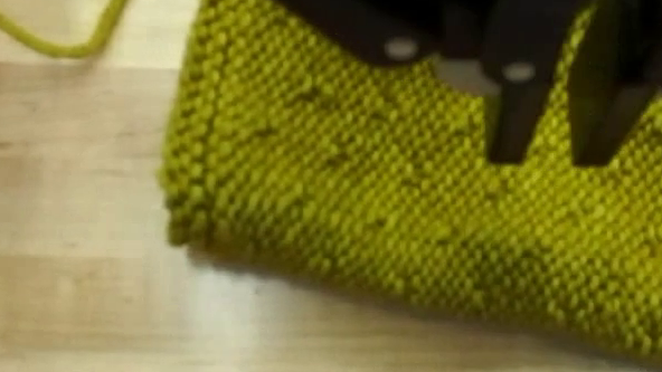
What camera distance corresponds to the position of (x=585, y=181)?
0.627 feet

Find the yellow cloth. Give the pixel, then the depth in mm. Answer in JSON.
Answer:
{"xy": [643, 251], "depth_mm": 185}

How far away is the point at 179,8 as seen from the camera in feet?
0.69

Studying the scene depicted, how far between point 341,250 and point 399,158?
0.03 meters

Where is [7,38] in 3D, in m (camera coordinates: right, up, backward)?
(-0.079, 0.036, -0.206)

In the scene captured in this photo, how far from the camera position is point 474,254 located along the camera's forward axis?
0.18m

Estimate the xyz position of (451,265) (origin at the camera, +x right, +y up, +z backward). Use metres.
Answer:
(0.027, -0.018, -0.182)

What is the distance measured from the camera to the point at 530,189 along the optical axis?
190mm

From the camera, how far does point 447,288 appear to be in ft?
0.60

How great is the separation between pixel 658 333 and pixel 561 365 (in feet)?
0.08

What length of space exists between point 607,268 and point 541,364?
0.03m

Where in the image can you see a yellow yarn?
[62, 51]

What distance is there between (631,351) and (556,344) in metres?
0.02

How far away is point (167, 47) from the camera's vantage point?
207 millimetres

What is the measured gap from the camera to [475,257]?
18.2 cm

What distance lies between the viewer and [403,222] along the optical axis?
0.605 ft
